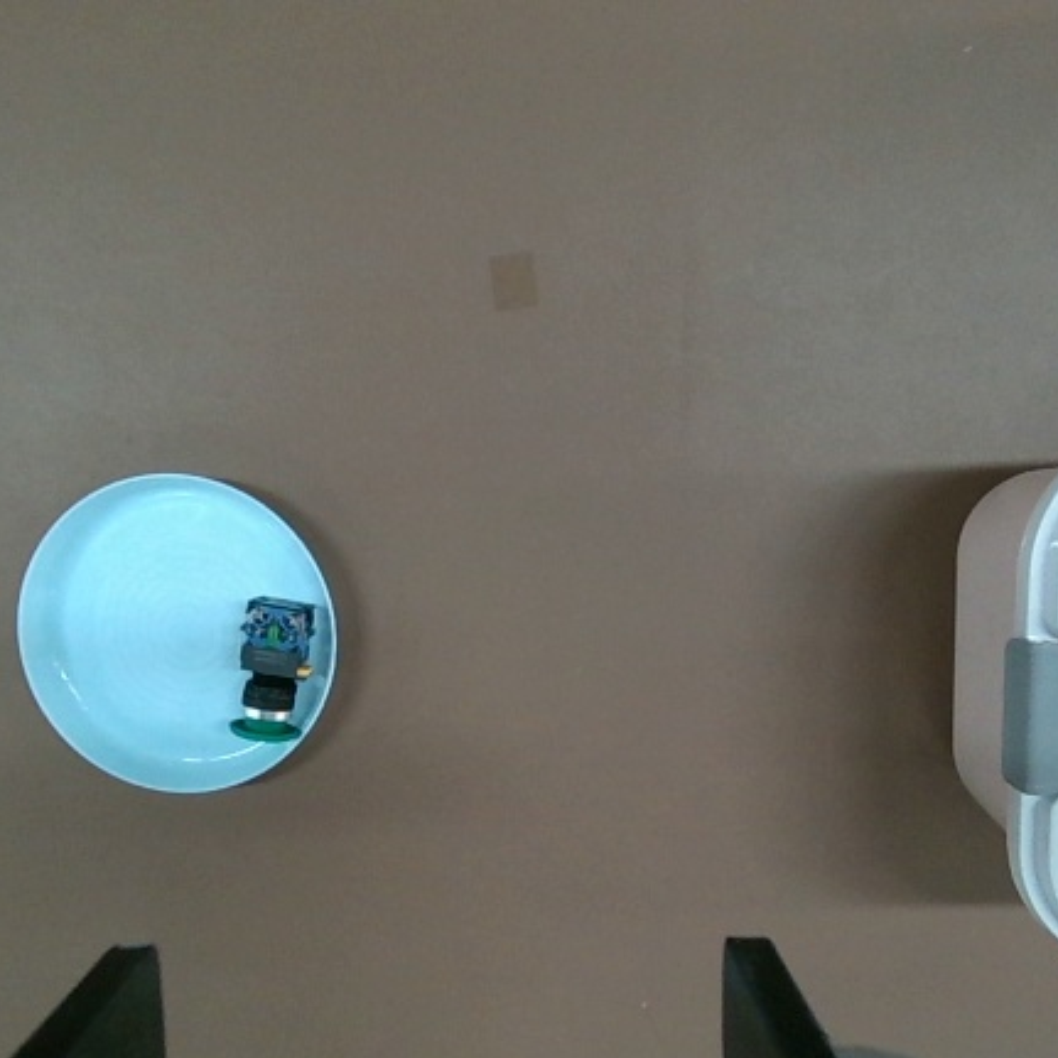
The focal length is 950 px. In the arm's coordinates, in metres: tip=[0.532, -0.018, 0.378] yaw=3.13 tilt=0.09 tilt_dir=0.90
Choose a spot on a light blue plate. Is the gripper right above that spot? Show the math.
Light blue plate: pixel (138, 587)
Going straight down, the gripper lands at: (526, 603)
Offset right in the picture ≈ -0.225 m
Offset up in the picture ≈ 0.013 m
Picture right, in the arm's axes = (cos(yaw), sin(yaw)) = (cos(3.13), sin(3.13)) = (-1.000, 0.012)
Picture up, in the arm's axes = (-sin(yaw), cos(yaw)) = (-0.012, -1.000)
Move = offset right · picture right + offset up · picture up = -0.225 · (-1.000, 0.012) + 0.013 · (-0.012, -1.000) = (0.225, -0.016) m
Goal = tip + move = (0.532, -0.018) + (0.225, -0.016) = (0.757, -0.034) m
Distance to move = √(0.225² + (-0.016)²) = 0.226 m
Lined up (within 0.02 m)? 0.226 ≥ 0.02, so no
